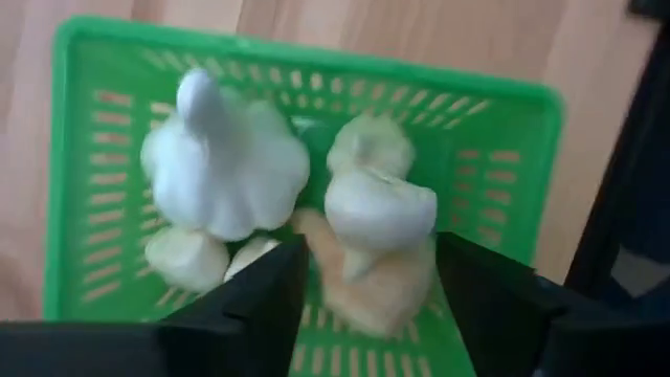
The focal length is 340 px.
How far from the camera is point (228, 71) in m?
0.114

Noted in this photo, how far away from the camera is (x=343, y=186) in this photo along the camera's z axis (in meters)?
0.107

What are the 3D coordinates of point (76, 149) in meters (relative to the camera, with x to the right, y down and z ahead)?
(-0.083, -0.014, 0.107)

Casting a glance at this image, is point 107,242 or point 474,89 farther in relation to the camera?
point 107,242

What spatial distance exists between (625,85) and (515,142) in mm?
105

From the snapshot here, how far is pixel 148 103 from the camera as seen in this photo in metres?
0.127

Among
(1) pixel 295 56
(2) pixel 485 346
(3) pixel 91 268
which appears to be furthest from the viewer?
(3) pixel 91 268

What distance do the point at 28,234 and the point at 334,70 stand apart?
17.1 cm

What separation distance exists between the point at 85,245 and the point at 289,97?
0.090m

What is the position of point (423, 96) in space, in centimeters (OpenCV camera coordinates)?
(2.9, -3.2, 11.4)

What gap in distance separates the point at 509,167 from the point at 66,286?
0.507ft

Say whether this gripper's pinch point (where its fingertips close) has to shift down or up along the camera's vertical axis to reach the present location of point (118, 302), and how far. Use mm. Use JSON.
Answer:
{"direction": "down", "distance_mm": 23}

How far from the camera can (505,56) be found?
6.44 inches

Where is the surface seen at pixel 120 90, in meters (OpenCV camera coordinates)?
(-0.074, -0.035, 0.115)

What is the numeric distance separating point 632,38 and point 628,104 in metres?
0.031

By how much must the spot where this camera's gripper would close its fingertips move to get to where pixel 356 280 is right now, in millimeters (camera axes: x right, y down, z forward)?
(-3, 12, 11)

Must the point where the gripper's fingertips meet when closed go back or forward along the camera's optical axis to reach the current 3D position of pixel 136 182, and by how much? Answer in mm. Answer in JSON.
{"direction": "forward", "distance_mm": 21}

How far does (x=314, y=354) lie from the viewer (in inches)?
5.44

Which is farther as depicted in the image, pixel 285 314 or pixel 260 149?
pixel 260 149

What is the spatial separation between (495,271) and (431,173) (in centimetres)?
9.1

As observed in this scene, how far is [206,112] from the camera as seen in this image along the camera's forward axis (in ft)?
0.325

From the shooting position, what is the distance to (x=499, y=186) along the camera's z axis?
12.2 cm

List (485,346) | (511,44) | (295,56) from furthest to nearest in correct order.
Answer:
1. (511,44)
2. (295,56)
3. (485,346)

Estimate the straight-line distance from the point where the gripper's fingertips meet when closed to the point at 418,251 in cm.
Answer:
2.5

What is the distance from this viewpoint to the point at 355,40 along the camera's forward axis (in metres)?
0.160

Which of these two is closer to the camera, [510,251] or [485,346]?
[485,346]

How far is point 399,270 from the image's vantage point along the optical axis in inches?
4.82
